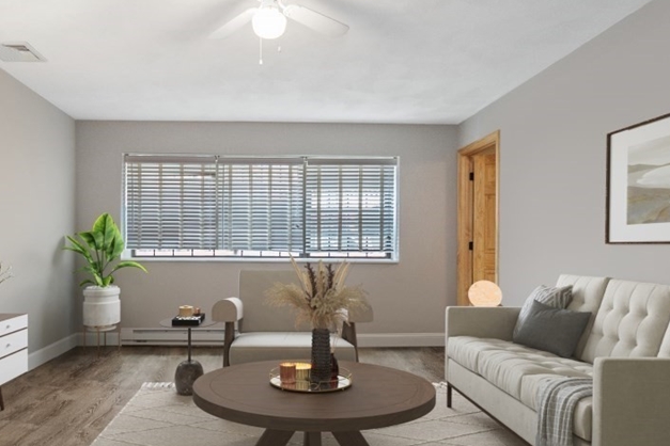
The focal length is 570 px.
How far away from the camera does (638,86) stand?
3610 millimetres

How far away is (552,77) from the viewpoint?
15.1 ft

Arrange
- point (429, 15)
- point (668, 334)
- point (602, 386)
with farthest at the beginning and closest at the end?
1. point (429, 15)
2. point (668, 334)
3. point (602, 386)

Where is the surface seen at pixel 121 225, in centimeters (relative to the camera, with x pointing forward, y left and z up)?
(626, 245, -3)

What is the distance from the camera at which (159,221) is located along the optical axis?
20.9 ft

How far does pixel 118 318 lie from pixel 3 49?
2.84 meters

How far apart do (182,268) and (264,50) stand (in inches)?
119

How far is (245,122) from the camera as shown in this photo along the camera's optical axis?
644 cm

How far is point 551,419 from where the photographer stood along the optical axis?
2576 millimetres

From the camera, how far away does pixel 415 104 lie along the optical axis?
18.9ft

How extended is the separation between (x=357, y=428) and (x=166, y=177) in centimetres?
487

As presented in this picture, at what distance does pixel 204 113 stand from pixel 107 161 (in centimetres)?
129

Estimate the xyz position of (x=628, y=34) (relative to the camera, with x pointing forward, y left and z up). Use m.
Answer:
(3.70, -1.75, 1.13)

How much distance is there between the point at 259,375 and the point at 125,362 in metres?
2.96

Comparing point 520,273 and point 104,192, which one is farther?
point 104,192

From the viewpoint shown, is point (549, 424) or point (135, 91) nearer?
point (549, 424)

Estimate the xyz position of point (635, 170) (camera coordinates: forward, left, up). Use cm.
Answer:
(362, -177, 31)

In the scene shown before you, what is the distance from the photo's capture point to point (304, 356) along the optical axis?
373 cm

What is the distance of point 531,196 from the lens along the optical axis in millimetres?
4961

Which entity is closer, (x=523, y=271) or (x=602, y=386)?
(x=602, y=386)

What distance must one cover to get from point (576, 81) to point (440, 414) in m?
2.53

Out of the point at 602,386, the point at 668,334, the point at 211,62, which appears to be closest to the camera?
the point at 602,386

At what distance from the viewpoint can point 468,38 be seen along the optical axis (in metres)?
4.05
